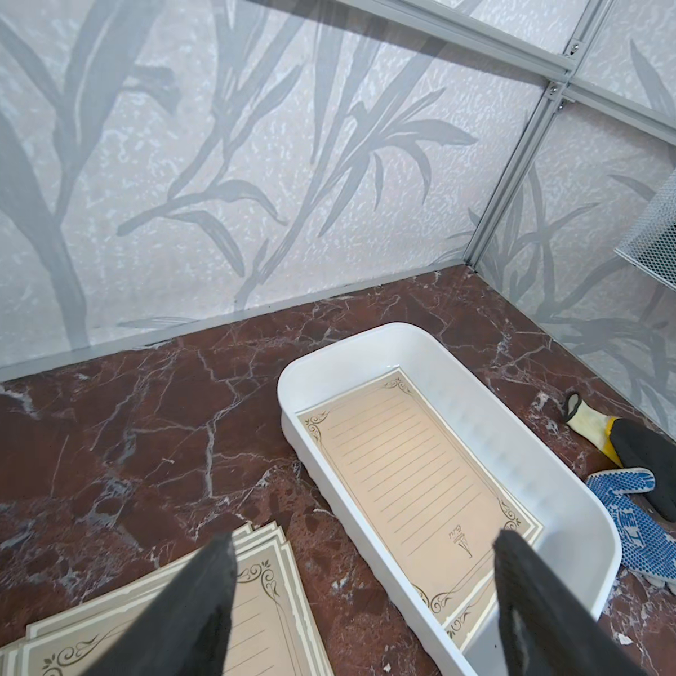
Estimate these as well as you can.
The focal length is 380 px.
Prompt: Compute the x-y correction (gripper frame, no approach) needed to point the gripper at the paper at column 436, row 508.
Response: Right by 8.2 cm and down by 27.0 cm

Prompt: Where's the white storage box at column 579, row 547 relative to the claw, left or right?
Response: Right

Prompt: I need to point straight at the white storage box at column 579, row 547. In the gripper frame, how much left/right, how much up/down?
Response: Right by 23.3 cm and down by 28.9 cm

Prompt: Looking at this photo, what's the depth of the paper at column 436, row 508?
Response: 43.1 cm

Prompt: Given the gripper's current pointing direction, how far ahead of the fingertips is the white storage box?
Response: 20.7 cm

